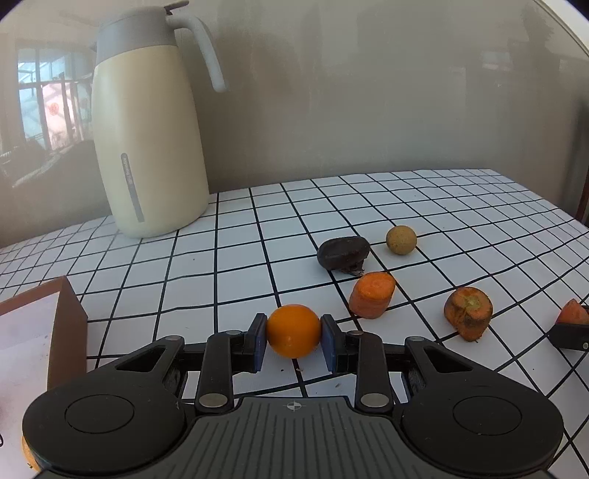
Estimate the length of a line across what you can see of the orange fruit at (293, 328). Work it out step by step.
True size ≈ 2.8 cm
Edge pixels: (293, 304), (293, 358)
Apparent size = 358 - 304 = 54 px
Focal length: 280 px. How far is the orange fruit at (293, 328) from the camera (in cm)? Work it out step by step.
Distance = focal length * true size / apparent size = 280 * 2.8 / 54 = 14.5 cm
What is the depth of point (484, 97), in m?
0.410
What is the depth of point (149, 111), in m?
0.224
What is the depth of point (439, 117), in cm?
42.5
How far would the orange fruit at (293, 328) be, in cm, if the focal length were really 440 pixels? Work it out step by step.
Distance = focal length * true size / apparent size = 440 * 2.8 / 54 = 22.8 cm
